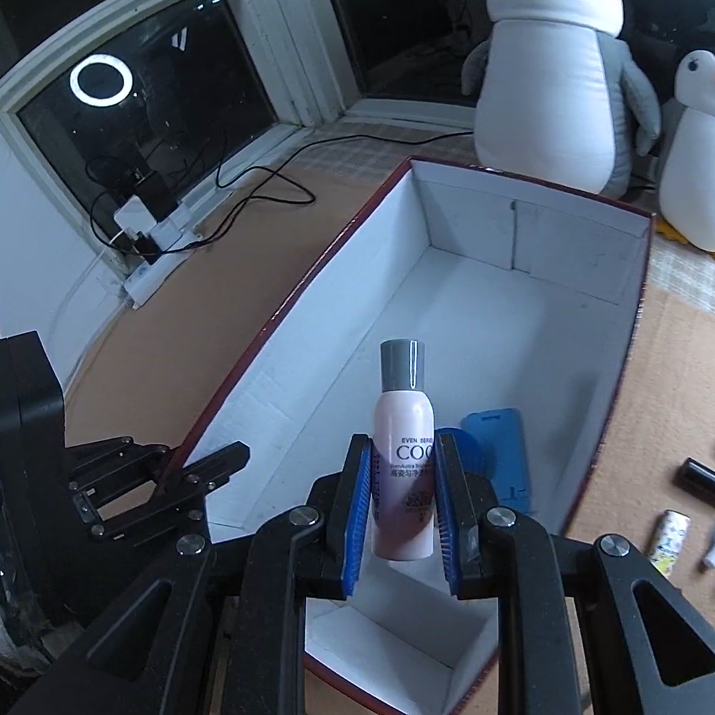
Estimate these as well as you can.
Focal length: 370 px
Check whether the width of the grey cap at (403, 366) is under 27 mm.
Yes.
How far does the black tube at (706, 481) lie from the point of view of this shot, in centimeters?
18.2
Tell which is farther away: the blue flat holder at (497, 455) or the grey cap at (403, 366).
blue flat holder
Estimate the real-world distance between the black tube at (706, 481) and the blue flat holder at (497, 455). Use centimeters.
15.8
